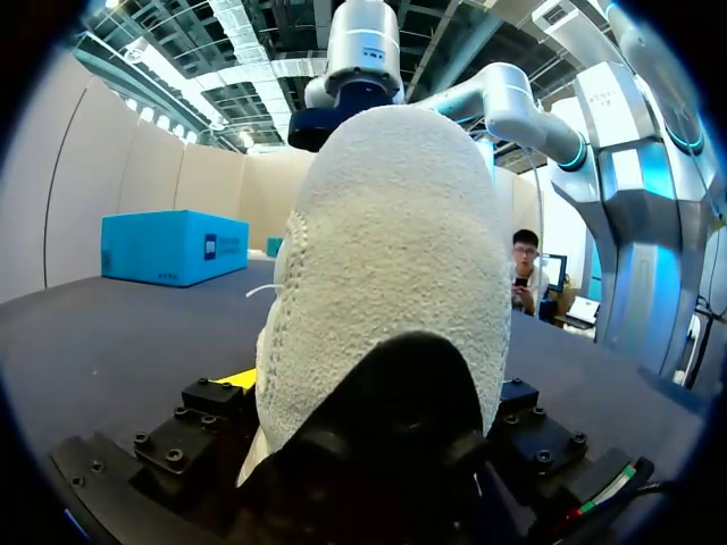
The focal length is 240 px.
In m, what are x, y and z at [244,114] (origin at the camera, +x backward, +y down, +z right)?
(-4.243, -3.909, -2.789)

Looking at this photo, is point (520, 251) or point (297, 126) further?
point (520, 251)

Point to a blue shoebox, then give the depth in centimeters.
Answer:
[173, 246], 33.4 centimeters

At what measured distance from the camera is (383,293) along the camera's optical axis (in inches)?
2.53

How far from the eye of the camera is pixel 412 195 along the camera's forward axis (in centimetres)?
6.9

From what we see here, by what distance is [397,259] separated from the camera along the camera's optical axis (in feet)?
0.21

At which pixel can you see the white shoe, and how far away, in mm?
(391, 260), 65 mm

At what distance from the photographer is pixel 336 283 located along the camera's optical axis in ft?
0.21

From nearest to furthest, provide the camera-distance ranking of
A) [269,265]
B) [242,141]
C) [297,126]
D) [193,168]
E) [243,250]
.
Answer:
[297,126] < [243,250] < [269,265] < [193,168] < [242,141]

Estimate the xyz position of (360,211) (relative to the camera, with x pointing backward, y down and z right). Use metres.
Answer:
(-0.068, -0.019, 0.000)

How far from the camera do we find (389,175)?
7.1 cm

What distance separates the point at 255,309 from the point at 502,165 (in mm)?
4896

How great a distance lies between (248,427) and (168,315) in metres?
0.23

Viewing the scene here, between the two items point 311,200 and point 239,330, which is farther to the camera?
point 239,330

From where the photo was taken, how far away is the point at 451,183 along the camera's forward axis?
71 millimetres

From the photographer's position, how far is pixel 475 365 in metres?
0.06

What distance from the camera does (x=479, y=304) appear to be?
6.4cm

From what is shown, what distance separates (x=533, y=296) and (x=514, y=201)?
1340 millimetres

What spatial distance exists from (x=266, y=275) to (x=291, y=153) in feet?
7.55
